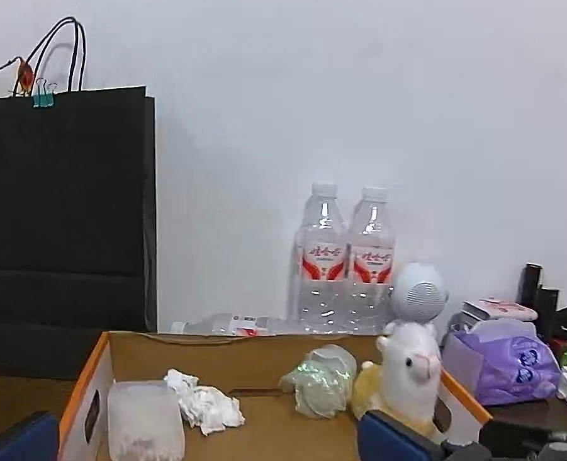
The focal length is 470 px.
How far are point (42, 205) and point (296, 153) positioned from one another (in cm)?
31.2

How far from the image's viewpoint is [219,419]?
0.398m

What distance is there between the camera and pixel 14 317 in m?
0.453

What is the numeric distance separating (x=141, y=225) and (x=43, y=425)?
1.176ft

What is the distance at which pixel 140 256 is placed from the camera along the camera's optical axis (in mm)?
461

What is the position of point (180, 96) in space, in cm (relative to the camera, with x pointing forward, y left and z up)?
(56.1, 12.3, 17.0)

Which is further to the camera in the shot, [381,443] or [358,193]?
[358,193]

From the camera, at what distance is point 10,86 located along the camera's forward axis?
463mm

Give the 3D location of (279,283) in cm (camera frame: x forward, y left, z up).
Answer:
(62.0, 0.5, -6.9)

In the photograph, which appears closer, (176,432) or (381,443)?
(381,443)

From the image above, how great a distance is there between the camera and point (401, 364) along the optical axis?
0.365 m

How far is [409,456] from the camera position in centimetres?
10.6

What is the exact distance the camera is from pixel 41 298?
1.496 ft

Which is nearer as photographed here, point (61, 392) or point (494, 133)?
point (61, 392)

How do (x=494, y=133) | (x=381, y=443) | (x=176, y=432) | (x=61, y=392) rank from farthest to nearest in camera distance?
1. (x=494, y=133)
2. (x=61, y=392)
3. (x=176, y=432)
4. (x=381, y=443)

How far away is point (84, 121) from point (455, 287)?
0.544 meters

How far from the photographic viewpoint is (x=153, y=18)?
0.537 metres

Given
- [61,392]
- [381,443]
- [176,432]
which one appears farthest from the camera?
[61,392]

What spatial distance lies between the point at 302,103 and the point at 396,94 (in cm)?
13.1

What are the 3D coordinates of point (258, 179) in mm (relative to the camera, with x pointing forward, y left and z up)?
(594, 30, 65)

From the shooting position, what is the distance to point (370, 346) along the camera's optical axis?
49.5 cm

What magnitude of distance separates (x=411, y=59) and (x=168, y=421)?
1.758ft

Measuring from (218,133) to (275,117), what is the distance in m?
0.075
